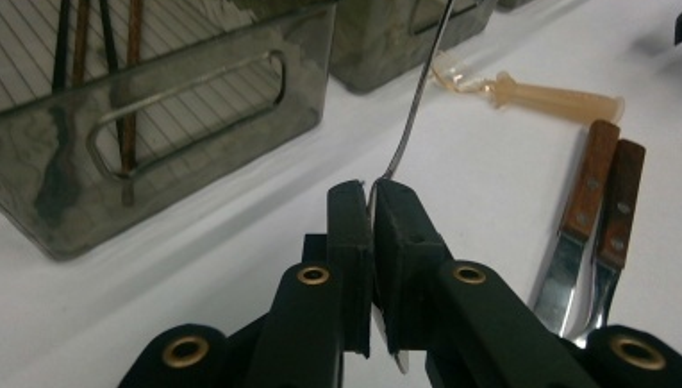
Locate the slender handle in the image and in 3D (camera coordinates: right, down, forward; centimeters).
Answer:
(418,88), at (5.0, -6.8, 25.0)

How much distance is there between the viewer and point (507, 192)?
0.216 metres

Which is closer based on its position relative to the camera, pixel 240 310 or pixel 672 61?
pixel 240 310

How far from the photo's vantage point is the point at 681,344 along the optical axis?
0.580 ft

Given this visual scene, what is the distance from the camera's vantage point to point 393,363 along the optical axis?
0.508 ft

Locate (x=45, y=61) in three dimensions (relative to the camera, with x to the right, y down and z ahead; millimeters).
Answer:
(-179, -80, 227)

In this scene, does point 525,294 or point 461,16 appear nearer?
point 525,294

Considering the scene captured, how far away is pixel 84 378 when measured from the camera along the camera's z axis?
0.137 metres

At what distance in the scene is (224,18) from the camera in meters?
0.257

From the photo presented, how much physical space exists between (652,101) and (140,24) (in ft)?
1.223

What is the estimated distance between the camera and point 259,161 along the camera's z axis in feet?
0.674

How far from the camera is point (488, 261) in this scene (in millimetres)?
189

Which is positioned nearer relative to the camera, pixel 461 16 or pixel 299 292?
pixel 299 292

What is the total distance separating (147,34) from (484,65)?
0.239 meters

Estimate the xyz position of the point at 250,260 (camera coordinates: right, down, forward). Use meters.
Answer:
(-0.040, 0.029, 0.172)

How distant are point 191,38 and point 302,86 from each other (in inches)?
4.70

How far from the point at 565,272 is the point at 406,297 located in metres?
0.142

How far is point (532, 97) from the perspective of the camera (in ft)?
0.835
